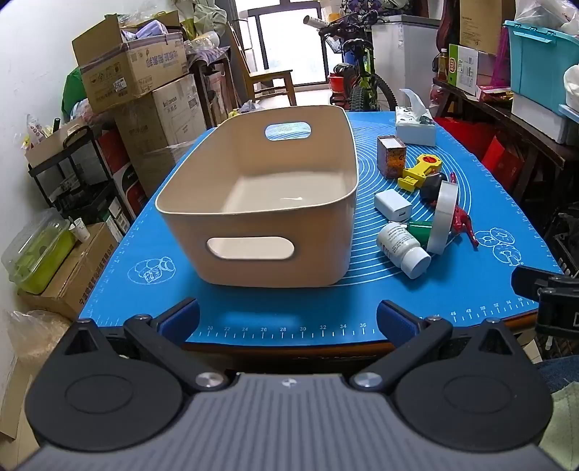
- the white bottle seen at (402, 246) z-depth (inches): 10.8
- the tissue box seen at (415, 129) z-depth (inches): 19.9
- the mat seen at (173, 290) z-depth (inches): 12.4
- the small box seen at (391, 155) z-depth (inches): 16.1
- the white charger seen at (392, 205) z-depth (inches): 13.6
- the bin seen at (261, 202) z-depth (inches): 16.9
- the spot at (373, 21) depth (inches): 46.6
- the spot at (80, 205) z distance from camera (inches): 35.7
